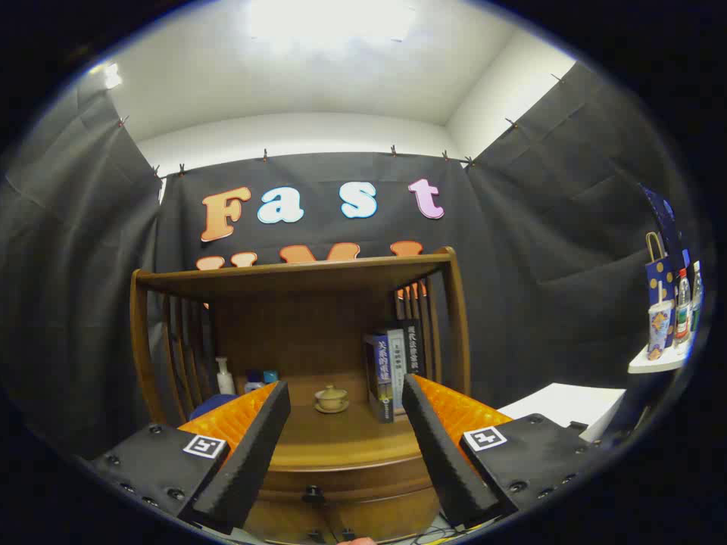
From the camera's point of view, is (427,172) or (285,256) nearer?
(285,256)

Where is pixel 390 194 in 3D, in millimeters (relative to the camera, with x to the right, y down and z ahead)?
(142, -458, 1207)

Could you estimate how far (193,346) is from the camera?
47.1cm

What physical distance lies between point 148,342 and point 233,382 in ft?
1.202

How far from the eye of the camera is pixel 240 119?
1472 mm

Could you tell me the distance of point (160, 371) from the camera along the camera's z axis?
742 millimetres

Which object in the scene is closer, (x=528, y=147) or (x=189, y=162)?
(x=528, y=147)

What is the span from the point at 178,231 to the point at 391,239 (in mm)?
1133

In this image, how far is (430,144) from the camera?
165.5 cm

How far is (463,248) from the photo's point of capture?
3.894 feet

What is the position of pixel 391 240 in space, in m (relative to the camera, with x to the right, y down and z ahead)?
(0.131, -0.169, 1.120)

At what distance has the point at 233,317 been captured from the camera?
2.104ft

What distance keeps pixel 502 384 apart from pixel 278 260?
51.99 inches

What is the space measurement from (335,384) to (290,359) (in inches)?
5.96

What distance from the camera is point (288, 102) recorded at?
4.886 feet

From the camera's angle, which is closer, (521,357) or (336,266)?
(336,266)

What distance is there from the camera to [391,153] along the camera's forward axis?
1323 millimetres

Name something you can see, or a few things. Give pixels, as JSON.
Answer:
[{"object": "drawer knob", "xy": [313, 495]}]
